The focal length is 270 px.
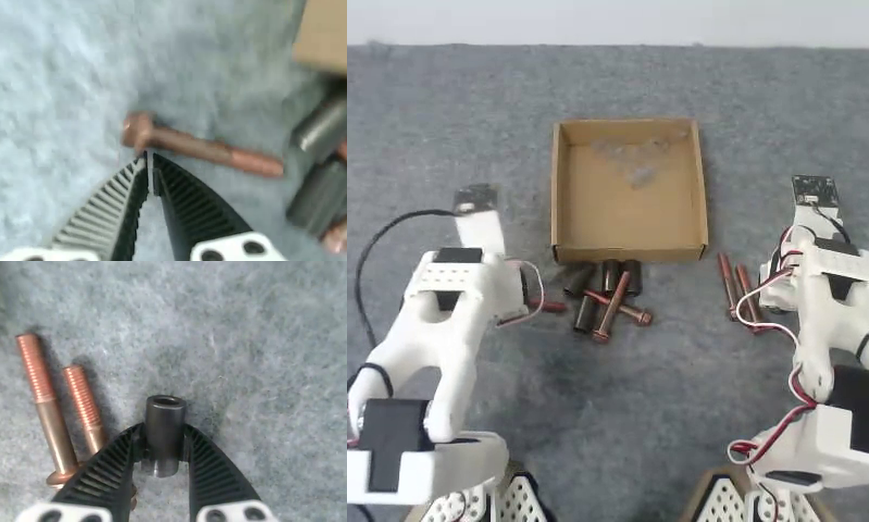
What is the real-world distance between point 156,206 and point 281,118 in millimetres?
70

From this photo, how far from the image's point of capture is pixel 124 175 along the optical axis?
0.365 feet

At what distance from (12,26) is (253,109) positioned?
0.100m

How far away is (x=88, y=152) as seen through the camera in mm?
122

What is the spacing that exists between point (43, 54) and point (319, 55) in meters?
0.102

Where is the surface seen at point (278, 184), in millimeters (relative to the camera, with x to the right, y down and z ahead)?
(50, 25, 130)

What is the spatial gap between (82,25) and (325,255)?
0.164 m

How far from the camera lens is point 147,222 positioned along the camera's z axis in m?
0.134

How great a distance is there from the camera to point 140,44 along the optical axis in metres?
0.105

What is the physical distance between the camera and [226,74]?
0.361 feet

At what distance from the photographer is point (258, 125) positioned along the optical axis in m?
0.119

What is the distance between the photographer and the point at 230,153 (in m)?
0.116

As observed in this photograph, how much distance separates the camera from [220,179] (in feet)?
0.419

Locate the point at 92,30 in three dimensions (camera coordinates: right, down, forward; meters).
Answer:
(-0.031, -0.038, 0.103)

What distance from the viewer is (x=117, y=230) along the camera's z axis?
0.084 meters

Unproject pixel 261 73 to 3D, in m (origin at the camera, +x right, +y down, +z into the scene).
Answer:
(0.035, -0.023, 0.110)

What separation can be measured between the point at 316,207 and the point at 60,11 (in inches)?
5.25
